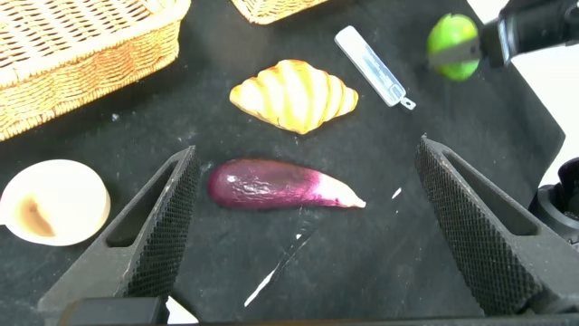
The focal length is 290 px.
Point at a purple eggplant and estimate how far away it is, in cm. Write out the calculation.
Position in the image: (281, 185)
Edges: (286, 163), (286, 206)
Span in pixels = 206 - 163 = 43 px
Real span: about 4.0 cm
Depth = focal length * real span / span in pixels = 290 * 4.0 / 43 = 27.0 cm
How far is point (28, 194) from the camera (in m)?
0.192
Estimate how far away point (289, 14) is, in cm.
37.7
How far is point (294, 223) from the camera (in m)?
0.294
